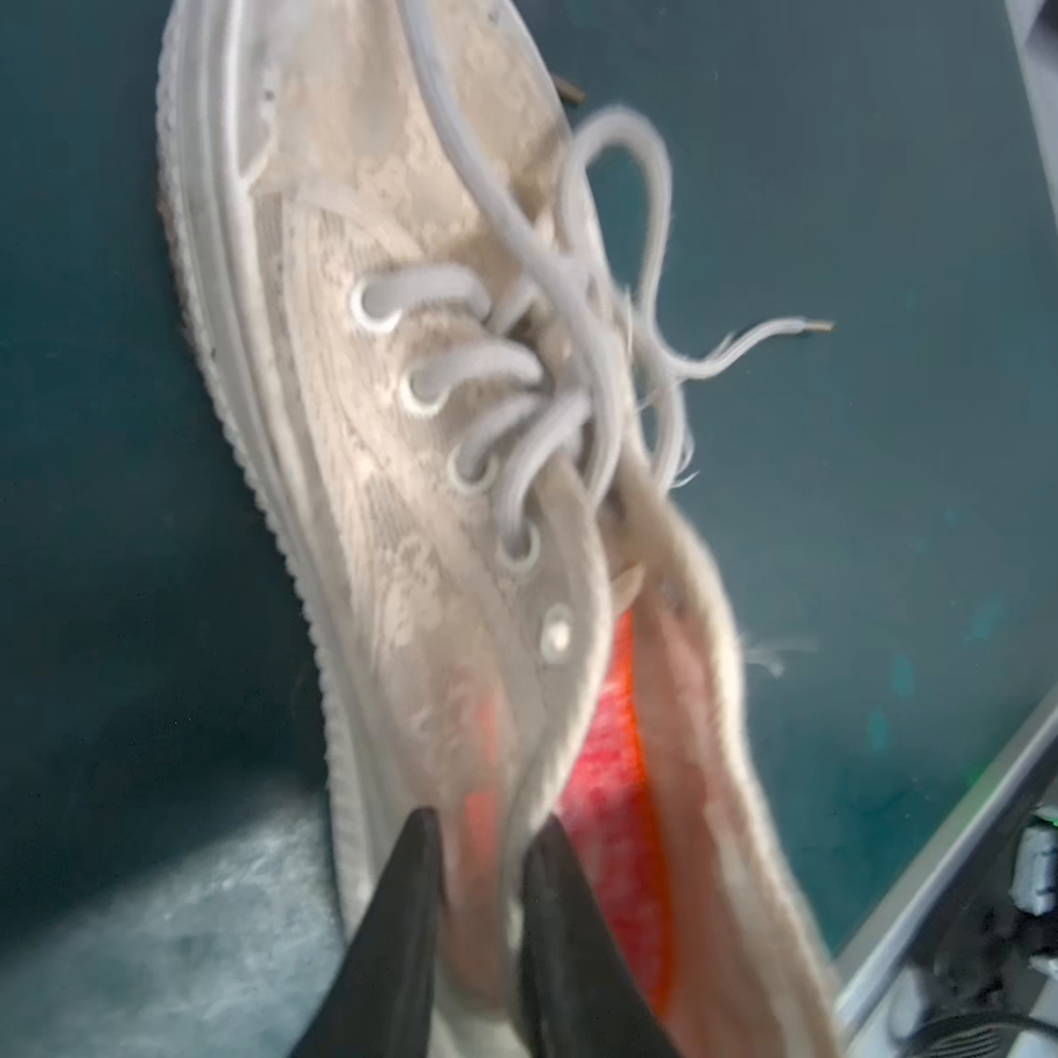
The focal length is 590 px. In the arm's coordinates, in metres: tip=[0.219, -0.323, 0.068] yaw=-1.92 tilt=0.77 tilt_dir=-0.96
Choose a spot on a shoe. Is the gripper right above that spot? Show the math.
Shoe: at (426, 457)
Spot straight below the gripper: (376, 769)
Gap right in the picture ≈ -0.008 m, after correcting for the viewing angle (in raw pixels, the point is right of the landing spot)
Gap up in the picture ≈ 0.062 m
Picture right, in the arm's axes = (cos(yaw), sin(yaw)) = (cos(-1.92), sin(-1.92)) = (-0.342, -0.940)
Picture up, in the arm's axes = (-sin(yaw), cos(yaw)) = (0.940, -0.342)
Move = gap right * picture right + gap up * picture up = -0.008 * (-0.342, -0.940) + 0.062 * (0.940, -0.342) = (0.061, -0.014) m
New position = tip + move = (0.219, -0.323) + (0.061, -0.014) = (0.280, -0.337) m
Distance to move = sqrt(0.061^2 + (-0.014)^2) = 0.063 m
Lined up (within 0.02 m)? 0.063 >= 0.02, so no
